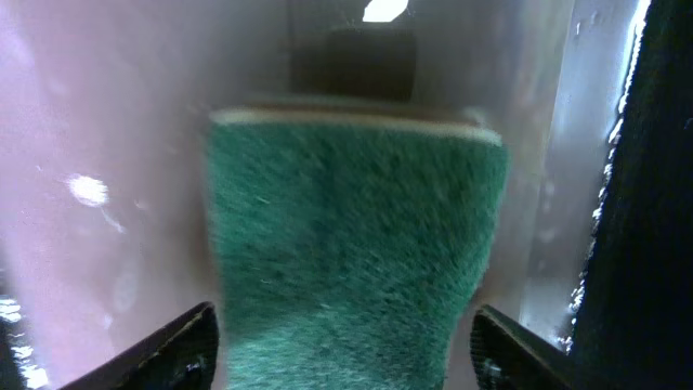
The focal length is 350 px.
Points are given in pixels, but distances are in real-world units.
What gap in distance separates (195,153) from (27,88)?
43mm

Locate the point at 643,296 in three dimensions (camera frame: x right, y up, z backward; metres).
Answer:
(0.074, -0.025, -0.086)

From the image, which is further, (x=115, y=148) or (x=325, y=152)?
(x=115, y=148)

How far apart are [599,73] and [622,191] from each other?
30mm

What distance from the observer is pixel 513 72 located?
8.4 centimetres

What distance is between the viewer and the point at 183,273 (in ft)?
0.335

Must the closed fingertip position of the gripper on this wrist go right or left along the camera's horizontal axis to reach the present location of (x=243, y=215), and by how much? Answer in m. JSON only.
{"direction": "left", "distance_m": 0.021}

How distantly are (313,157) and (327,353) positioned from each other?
1.91 inches

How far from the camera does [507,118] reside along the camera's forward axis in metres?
0.088

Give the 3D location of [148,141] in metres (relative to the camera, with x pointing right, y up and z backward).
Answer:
(-0.050, 0.013, -0.090)

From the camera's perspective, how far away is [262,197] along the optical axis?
7.2cm

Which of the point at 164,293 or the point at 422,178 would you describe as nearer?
the point at 422,178

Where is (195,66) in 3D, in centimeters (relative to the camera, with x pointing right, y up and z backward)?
(-3.6, 3.1, -8.5)

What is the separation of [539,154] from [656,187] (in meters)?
0.025

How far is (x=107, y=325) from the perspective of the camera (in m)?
0.108

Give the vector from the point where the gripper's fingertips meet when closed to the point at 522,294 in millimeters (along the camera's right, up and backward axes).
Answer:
(53, 5, -9)

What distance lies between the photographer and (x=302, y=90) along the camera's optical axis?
8.6cm

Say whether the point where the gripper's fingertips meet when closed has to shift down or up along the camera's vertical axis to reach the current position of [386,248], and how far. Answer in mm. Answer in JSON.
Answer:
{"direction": "up", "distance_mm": 23}

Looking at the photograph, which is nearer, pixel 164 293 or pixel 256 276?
pixel 256 276

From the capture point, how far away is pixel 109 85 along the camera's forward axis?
86mm

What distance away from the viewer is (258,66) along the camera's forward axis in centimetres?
8.4

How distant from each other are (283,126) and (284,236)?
24 millimetres

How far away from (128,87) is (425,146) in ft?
0.241

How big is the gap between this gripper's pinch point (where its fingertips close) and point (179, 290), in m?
0.050

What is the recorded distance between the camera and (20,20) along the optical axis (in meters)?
0.081
